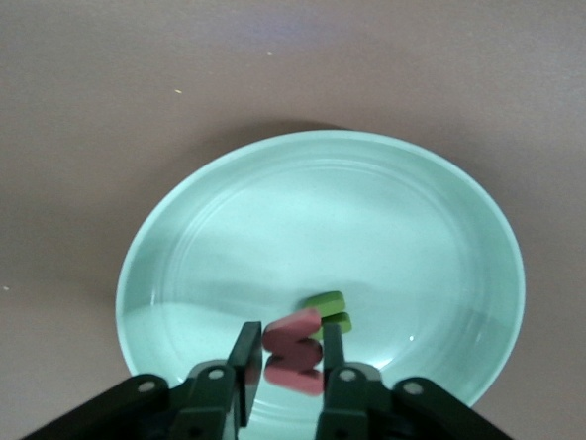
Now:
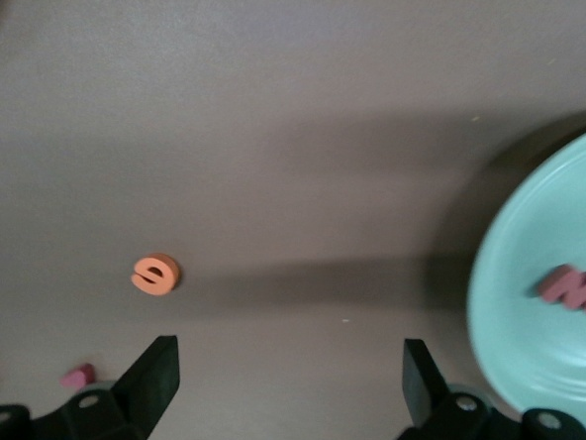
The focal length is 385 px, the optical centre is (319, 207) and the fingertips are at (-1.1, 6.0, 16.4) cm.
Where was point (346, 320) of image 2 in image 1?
[7, 288]
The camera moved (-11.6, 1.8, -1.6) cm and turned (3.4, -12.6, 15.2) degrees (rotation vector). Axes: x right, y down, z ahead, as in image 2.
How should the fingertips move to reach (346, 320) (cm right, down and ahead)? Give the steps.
Same point in image 1: (7, 288)
Lens distortion: small
Corrected for the turn = (7, 288) rotated by (-3.4, 12.6, -15.2) degrees = (153, 360)
Shift in x = 153 - 346 = -193 px
Pixels from centre = 153 - 319 = -166 px
Depth = (focal length * move right - pixels from centre * move ahead) / shift = (385 * (-11.6) - (-166) * (-1.6)) / (-193) = (-4466 - 265.6) / (-193) = -4731.6 / (-193) = 24.5 cm
Right of the camera = (x - centre x) * depth / focal length = (346 - 319) * 24.5 / 385 = 1.7 cm
Down from the camera = (y - centre y) * depth / focal length = (320 - 207) * 24.5 / 385 = 7.2 cm
From the fingertips = (right, down, depth) - fingertips = (1.7, 7.2, 24.5) - (-1.1, 6.0, 16.4) = (2.8, 1.2, 8.1) cm
Between the fingers? no
